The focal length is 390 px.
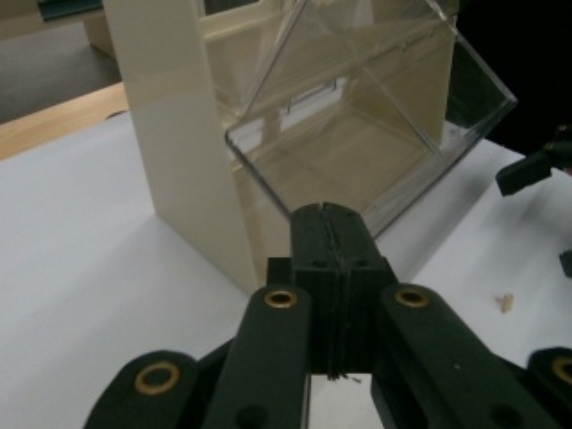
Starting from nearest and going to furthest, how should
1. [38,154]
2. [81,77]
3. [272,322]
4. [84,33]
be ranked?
[272,322], [38,154], [81,77], [84,33]

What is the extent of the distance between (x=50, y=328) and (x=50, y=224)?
95mm

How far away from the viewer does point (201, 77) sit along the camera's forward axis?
0.592 ft

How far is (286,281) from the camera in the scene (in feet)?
0.290

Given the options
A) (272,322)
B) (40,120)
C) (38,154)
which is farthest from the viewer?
(40,120)

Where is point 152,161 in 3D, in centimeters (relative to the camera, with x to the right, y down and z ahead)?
(-9.4, -3.7, 27.4)

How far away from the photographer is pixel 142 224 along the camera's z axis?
1.027 ft

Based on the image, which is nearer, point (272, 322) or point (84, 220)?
point (272, 322)

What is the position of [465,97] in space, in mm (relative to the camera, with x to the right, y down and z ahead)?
(166, -108, 359)

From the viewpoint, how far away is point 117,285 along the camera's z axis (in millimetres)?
273

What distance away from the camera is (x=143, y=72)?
21.7 centimetres

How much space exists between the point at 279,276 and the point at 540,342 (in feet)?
0.845

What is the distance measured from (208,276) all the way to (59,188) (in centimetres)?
16.5

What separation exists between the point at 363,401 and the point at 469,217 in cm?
19.6

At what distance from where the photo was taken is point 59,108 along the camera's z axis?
0.463m

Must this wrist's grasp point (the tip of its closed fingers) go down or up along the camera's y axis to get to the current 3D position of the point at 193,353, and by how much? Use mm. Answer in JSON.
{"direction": "down", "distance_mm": 80}

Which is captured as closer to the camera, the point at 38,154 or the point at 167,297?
the point at 167,297

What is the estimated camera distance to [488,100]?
1.156 feet

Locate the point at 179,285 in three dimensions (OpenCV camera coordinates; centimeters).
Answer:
(-7.6, 5.1, 27.7)

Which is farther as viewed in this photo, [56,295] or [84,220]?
[84,220]

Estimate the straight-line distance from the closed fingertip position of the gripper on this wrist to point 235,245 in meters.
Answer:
0.141

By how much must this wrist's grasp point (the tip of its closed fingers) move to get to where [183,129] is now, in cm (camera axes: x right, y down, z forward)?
(-6.6, -5.5, 10.5)

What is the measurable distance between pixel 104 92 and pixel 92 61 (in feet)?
5.159

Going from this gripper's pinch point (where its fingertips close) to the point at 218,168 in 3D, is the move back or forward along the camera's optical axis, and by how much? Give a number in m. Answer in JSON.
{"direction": "forward", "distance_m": 0.099}

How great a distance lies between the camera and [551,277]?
0.303 m

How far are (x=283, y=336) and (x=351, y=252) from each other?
3.3 centimetres

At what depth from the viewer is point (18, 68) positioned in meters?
1.713
